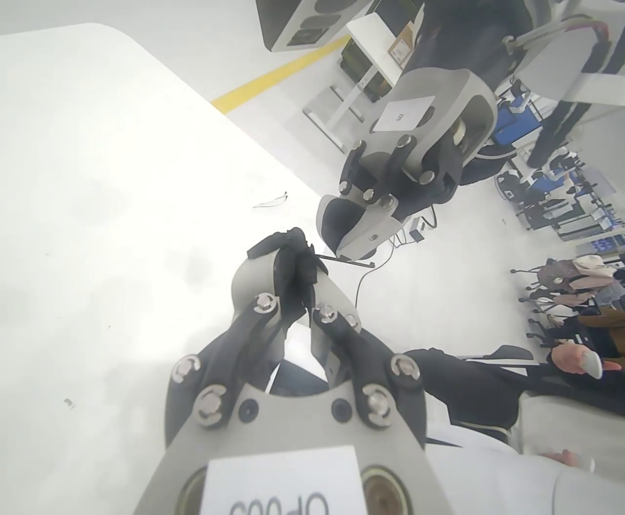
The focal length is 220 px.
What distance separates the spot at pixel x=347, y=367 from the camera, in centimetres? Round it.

Roughly 7 cm.

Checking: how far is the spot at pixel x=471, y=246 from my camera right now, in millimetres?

Its depth is about 2847 mm.

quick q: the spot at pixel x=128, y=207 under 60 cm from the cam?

yes

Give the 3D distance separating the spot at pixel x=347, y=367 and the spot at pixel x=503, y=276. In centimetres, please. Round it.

416 cm

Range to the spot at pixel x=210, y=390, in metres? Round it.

The camera is 0.06 m from the spot at pixel x=210, y=390.

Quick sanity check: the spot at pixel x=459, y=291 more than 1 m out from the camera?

yes

